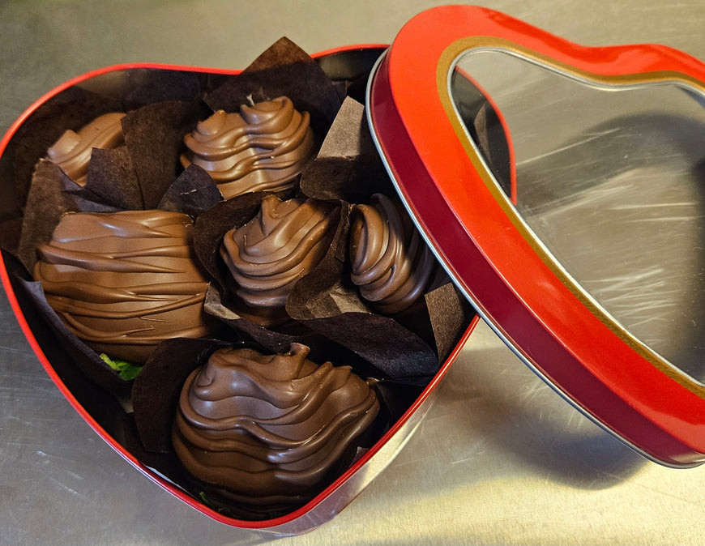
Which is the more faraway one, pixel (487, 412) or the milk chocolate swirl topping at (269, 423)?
The farther one is pixel (487, 412).
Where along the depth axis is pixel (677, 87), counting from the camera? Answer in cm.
It's roughly 26.9 centimetres from the lens.
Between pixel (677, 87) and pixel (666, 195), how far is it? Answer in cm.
That's roughly 4.1 centimetres.
